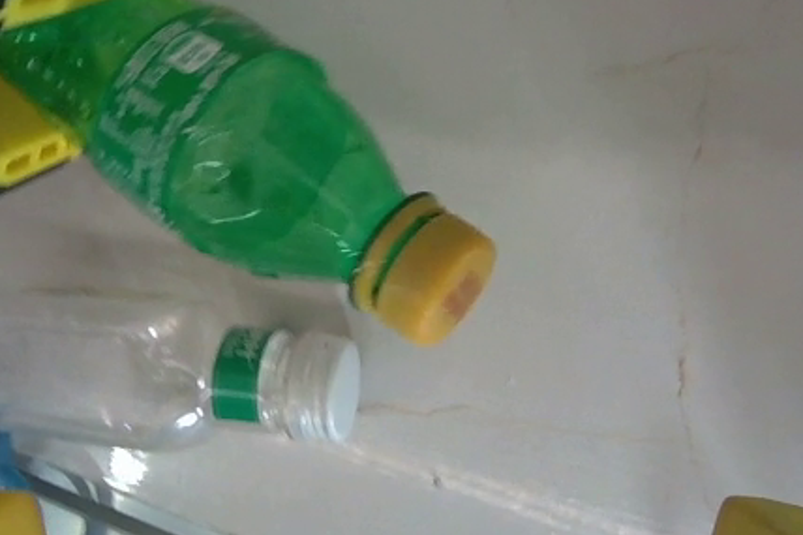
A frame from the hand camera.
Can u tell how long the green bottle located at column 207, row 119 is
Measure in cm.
Best guess, 12.8 cm.
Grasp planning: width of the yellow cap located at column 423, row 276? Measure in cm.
Around 2.9 cm across.
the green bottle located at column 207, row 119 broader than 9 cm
no
